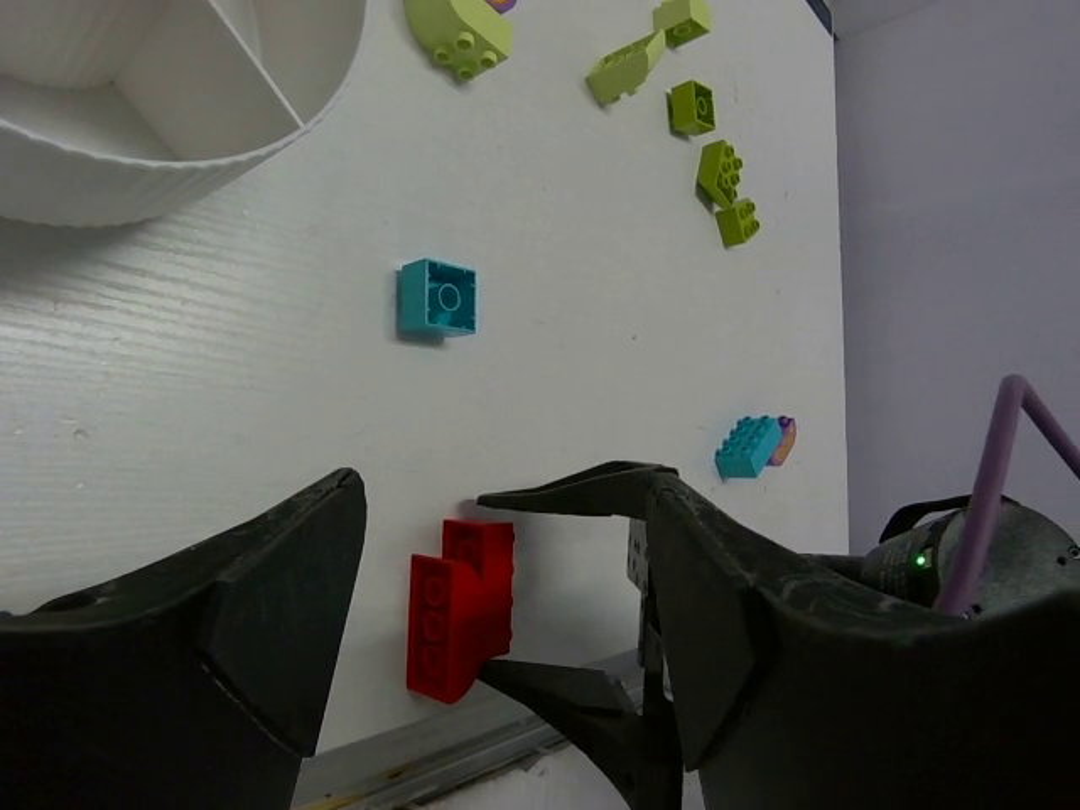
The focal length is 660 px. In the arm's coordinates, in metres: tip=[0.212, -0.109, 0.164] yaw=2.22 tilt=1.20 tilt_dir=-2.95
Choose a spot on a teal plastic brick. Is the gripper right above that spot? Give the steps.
Teal plastic brick: at (436, 291)
Spot straight below the gripper: (209, 483)
Error right in the image: about 0.090 m
Error up in the image: about 0.091 m
Image right, in the arm's axes = (cos(yaw), sin(yaw)) = (cos(2.22), sin(2.22)) = (-0.605, 0.797)
Image up, in the arm's axes = (-sin(yaw), cos(yaw)) = (-0.797, -0.605)
Move = error right * image right + error up * image up = 0.090 * (-0.605, 0.797) + 0.091 * (-0.797, -0.605) = (-0.127, 0.017) m
New position = tip + move = (0.212, -0.109) + (-0.127, 0.017) = (0.085, -0.092) m
Length of the move = sqrt((-0.127)^2 + 0.017^2) = 0.128 m
Lined up (within 0.02 m)? 0.128 >= 0.02, so no
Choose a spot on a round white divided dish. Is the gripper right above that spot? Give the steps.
Round white divided dish: at (140, 105)
Spot straight below the gripper: (209, 483)
Error right in the image: about -0.043 m
Error up in the image: about 0.123 m
Image right, in the arm's axes = (cos(yaw), sin(yaw)) = (cos(2.22), sin(2.22)) = (-0.605, 0.797)
Image up, in the arm's axes = (-sin(yaw), cos(yaw)) = (-0.797, -0.605)
Move = error right * image right + error up * image up = -0.043 * (-0.605, 0.797) + 0.123 * (-0.797, -0.605) = (-0.072, -0.109) m
New position = tip + move = (0.212, -0.109) + (-0.072, -0.109) = (0.140, -0.218) m
Length of the move = sqrt((-0.072)^2 + (-0.109)^2) = 0.131 m
Lined up (within 0.02 m)? 0.131 >= 0.02, so no
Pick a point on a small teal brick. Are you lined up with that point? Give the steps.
Small teal brick: at (751, 442)
Spot straight below the gripper: (209, 483)
Error right in the image: about 0.416 m
Error up in the image: about 0.034 m
Image right, in the arm's axes = (cos(yaw), sin(yaw)) = (cos(2.22), sin(2.22)) = (-0.605, 0.797)
Image up, in the arm's axes = (-sin(yaw), cos(yaw)) = (-0.797, -0.605)
Move = error right * image right + error up * image up = 0.416 * (-0.605, 0.797) + 0.034 * (-0.797, -0.605) = (-0.279, 0.311) m
New position = tip + move = (0.212, -0.109) + (-0.279, 0.311) = (-0.067, 0.202) m
Length of the move = sqrt((-0.279)^2 + 0.311^2) = 0.418 m
Lined up (within 0.02 m)? 0.418 >= 0.02, so no
